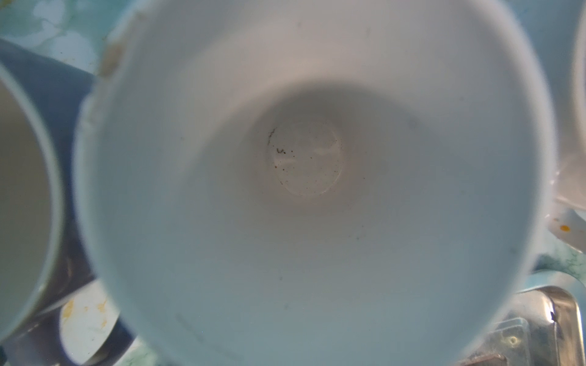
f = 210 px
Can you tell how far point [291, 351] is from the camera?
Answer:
Roughly 5.7 centimeters.
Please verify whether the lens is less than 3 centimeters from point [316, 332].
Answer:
No.
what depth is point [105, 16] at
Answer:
I'd say 13.8 centimeters.
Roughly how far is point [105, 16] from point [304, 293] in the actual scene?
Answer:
approx 20.4 centimeters
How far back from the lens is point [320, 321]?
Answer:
It's 6.6 centimeters away.
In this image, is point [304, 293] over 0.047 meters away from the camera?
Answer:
Yes.
